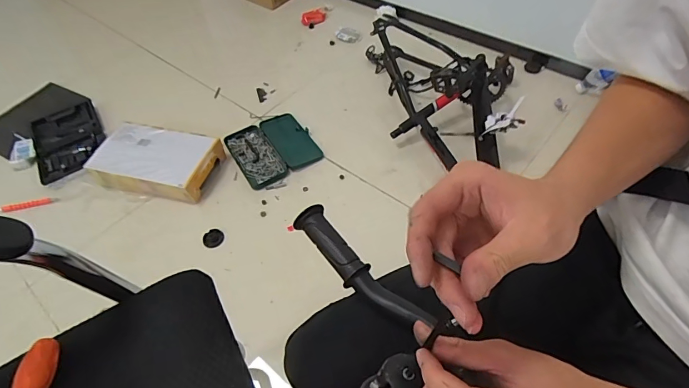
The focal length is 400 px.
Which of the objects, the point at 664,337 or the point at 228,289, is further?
the point at 228,289

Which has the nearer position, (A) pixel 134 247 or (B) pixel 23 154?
(A) pixel 134 247

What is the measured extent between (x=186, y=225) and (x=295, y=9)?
3.687 ft

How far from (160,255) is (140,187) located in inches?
9.40

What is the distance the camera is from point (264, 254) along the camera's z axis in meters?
1.039

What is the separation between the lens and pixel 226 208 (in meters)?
1.116

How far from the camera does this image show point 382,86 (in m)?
1.416

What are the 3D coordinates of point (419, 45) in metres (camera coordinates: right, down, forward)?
(0.263, -0.519, 1.394)

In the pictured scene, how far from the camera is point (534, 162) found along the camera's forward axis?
1133mm

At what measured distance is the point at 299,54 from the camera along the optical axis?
1582 millimetres

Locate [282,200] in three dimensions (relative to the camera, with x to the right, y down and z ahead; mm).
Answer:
(-176, 18, 1134)

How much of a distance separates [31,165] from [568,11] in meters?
1.887

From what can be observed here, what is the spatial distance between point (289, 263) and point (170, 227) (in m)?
0.353

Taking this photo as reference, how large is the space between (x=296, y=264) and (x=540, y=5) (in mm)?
1251

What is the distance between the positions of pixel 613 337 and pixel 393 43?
4.016ft

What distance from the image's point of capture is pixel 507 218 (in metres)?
0.240

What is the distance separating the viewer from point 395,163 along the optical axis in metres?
1.197

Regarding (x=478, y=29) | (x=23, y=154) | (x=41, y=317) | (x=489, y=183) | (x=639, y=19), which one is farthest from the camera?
(x=478, y=29)

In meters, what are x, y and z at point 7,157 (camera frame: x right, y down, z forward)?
(-1.083, -0.117, 1.282)

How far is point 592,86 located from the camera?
1295 millimetres

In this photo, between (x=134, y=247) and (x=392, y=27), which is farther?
(x=392, y=27)

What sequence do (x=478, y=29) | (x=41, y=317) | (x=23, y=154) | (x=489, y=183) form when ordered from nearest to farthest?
(x=489, y=183)
(x=41, y=317)
(x=23, y=154)
(x=478, y=29)

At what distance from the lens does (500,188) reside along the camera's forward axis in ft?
0.793
